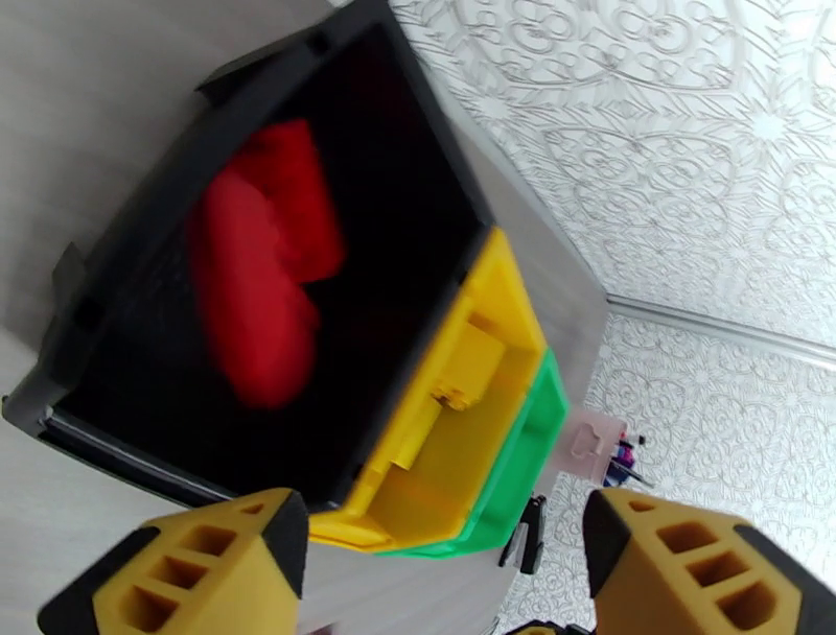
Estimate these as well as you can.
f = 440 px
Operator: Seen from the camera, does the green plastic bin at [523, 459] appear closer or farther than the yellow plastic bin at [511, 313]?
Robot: Farther.
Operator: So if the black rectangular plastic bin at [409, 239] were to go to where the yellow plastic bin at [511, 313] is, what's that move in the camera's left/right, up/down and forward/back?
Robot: 6cm right, 3cm down, 4cm forward.
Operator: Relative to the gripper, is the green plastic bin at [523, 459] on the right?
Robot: Yes.
